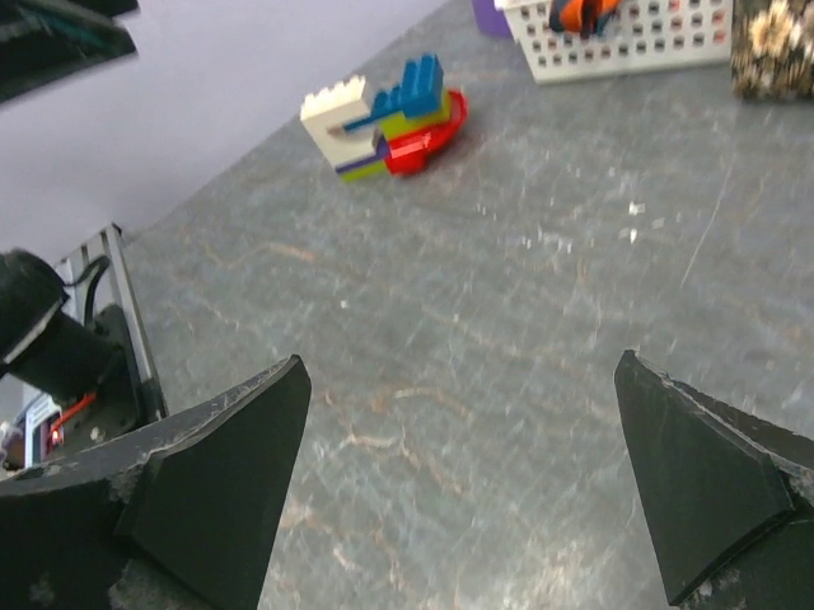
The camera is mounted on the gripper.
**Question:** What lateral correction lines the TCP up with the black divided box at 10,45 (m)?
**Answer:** About 0.197 metres left, I think.

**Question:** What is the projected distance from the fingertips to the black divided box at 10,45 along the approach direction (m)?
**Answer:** Approximately 0.157 metres.

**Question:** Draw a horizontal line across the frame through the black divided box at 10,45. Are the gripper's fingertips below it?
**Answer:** Yes.

